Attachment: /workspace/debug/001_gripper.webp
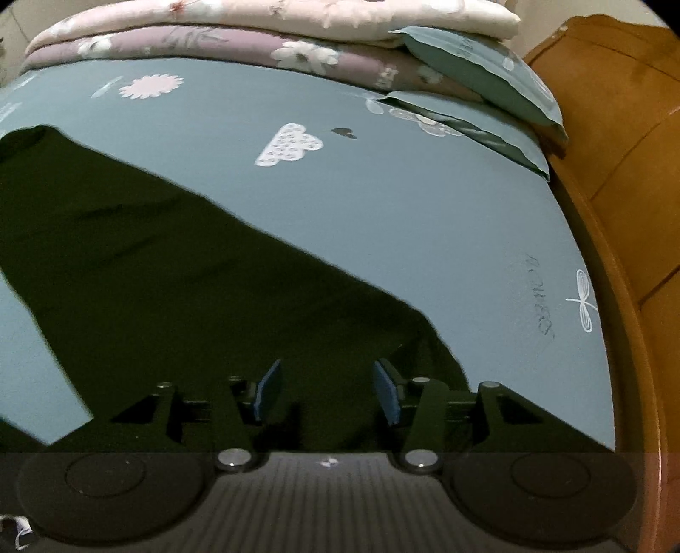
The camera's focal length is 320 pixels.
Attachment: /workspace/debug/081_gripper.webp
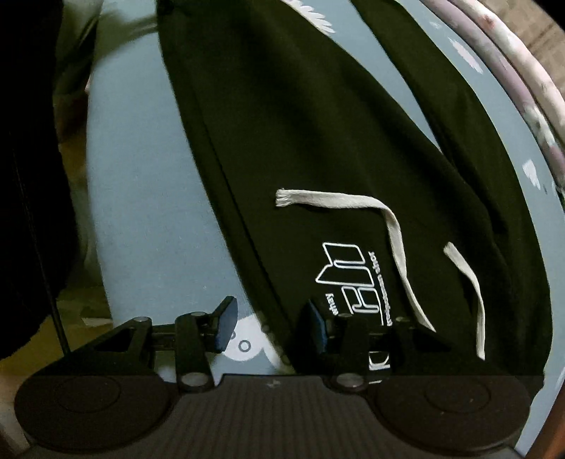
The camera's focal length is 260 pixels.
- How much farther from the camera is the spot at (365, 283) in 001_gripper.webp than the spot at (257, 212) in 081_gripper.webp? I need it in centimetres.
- 11.9 centimeters.
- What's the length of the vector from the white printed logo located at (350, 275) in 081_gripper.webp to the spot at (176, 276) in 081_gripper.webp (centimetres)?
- 11.5 centimeters.
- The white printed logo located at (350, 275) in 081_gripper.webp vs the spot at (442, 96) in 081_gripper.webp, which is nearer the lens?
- The white printed logo located at (350, 275) in 081_gripper.webp.
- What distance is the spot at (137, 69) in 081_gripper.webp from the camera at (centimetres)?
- 19.3 centimeters.
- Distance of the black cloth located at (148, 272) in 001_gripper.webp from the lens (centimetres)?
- 24.8 centimeters.
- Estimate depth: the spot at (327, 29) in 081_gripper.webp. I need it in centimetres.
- 27.9 centimeters.
